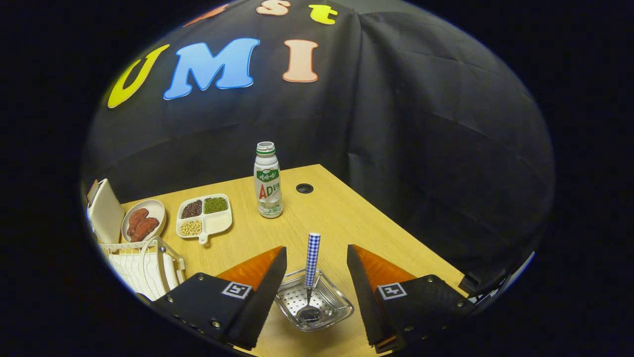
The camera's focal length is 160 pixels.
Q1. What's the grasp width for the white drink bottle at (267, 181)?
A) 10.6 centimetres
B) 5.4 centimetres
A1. B)

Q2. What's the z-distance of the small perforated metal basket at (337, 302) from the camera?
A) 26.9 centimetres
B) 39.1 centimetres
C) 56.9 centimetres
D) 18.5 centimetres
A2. D)

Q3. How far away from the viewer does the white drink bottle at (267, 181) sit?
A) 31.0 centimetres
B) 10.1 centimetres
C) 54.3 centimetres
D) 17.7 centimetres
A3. A)

